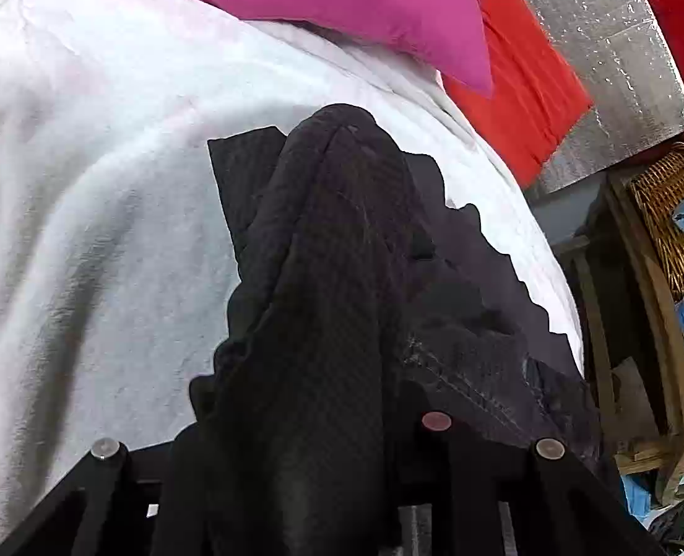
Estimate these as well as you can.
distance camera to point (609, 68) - 68 centimeters
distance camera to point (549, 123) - 73 centimeters
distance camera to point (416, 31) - 32 centimeters
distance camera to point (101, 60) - 15 centimeters
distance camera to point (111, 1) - 17 centimeters
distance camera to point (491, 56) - 65 centimeters
